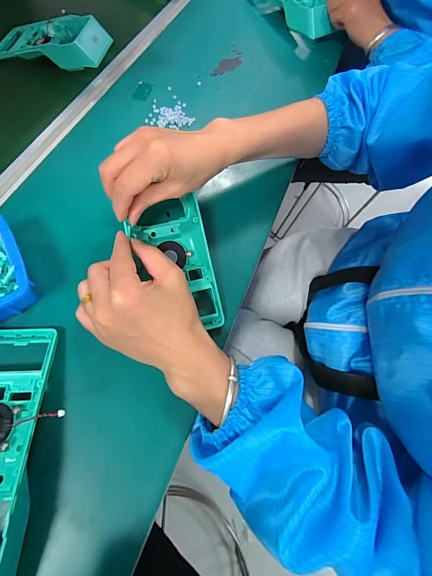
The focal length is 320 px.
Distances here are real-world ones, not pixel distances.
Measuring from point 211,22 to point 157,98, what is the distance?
0.775ft

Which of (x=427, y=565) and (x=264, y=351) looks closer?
(x=427, y=565)

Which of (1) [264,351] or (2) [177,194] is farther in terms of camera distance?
(1) [264,351]

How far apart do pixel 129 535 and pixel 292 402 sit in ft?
0.547

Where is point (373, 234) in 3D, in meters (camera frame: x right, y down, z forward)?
(0.217, -0.086, 0.464)

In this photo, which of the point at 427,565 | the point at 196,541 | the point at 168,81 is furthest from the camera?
the point at 196,541

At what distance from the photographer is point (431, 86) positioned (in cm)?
25.4

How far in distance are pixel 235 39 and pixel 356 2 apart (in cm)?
18.9

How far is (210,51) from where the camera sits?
17.69 inches

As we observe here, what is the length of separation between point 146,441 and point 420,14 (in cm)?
66.5

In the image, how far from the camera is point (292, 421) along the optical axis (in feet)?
0.858

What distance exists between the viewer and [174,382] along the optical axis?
291 millimetres

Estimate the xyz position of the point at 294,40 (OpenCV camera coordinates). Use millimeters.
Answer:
(141, -446, 488)

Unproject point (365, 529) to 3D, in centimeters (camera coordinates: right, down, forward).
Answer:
(9.1, 14.4, 26.1)

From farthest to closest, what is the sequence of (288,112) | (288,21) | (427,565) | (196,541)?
(196,541), (288,21), (288,112), (427,565)

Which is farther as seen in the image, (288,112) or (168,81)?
(168,81)

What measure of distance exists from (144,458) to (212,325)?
12.5 cm

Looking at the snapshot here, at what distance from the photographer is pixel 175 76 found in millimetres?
419

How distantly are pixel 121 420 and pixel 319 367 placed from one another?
0.753 feet

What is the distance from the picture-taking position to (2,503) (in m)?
0.281

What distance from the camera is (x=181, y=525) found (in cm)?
97.4

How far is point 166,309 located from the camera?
27.4cm

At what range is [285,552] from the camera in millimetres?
277
